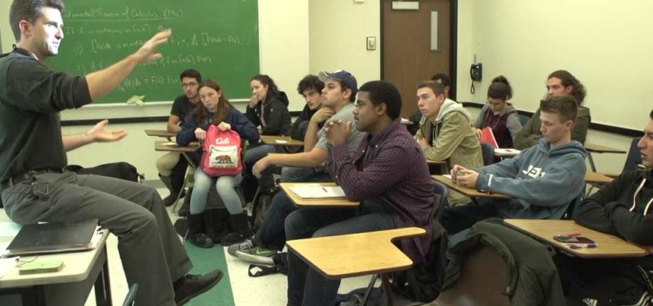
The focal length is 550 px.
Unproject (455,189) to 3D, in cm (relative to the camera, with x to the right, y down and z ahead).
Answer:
(67, 19, 287)

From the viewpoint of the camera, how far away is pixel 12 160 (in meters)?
2.13

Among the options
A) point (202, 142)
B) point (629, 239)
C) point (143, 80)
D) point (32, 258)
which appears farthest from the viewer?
point (143, 80)

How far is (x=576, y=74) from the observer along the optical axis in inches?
201

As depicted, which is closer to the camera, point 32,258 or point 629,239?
point 32,258

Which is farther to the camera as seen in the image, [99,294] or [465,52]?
[465,52]

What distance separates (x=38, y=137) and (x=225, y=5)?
13.4ft

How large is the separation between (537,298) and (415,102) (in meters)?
5.67

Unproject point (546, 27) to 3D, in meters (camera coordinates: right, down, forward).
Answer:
(2.20, -1.25, 5.54)

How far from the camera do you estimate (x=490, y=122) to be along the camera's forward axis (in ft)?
16.2

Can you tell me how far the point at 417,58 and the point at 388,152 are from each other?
16.2 feet

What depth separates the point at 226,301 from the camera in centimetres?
309

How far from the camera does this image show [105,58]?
5731mm

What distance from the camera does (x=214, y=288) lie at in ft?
10.7

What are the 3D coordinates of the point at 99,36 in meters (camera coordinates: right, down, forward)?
(-2.33, -1.20, 5.68)

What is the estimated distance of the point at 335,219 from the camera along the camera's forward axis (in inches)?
112

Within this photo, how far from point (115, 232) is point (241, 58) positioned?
13.4 feet

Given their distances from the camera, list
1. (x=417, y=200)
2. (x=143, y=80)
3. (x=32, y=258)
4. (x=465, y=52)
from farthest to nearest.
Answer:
(x=465, y=52) > (x=143, y=80) > (x=417, y=200) > (x=32, y=258)

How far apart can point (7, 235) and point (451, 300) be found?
1633mm

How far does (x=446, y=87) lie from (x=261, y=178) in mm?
2400

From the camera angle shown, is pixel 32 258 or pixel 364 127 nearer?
pixel 32 258

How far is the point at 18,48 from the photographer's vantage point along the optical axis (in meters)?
2.15

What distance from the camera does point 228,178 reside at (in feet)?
13.5
